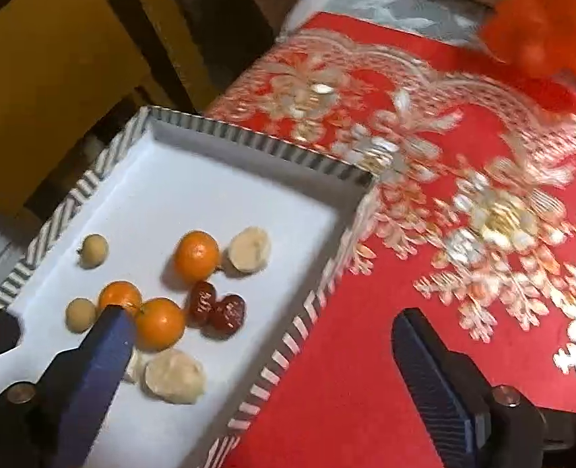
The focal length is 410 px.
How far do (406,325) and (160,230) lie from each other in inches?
9.74

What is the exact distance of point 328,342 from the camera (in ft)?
0.806

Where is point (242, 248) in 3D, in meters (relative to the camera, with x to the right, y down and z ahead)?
(-0.030, 0.010, 0.270)

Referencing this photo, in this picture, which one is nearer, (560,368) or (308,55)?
(560,368)

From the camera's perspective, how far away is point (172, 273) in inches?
11.46

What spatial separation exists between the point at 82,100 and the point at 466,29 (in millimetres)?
586

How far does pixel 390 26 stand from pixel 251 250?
300 millimetres

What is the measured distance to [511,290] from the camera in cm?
23.3

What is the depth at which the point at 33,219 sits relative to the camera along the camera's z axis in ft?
1.957

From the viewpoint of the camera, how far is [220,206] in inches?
12.28

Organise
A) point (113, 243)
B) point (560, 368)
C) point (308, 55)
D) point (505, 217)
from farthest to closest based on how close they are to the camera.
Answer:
1. point (308, 55)
2. point (113, 243)
3. point (505, 217)
4. point (560, 368)

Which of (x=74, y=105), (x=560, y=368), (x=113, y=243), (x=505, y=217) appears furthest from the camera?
(x=74, y=105)

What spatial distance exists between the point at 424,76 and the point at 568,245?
197mm

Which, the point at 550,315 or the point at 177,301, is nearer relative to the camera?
the point at 550,315

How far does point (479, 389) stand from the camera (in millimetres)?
79

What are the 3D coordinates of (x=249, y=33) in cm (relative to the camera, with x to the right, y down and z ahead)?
(-8.3, -44.5, 82.3)

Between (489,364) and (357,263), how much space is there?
111 millimetres

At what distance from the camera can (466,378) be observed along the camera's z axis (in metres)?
0.083

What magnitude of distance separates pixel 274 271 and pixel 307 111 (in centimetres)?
15.4

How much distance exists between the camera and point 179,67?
806mm

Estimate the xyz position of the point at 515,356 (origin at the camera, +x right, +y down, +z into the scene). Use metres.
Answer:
(0.140, 0.077, 0.213)

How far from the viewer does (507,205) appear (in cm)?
26.1

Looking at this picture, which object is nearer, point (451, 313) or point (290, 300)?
point (451, 313)
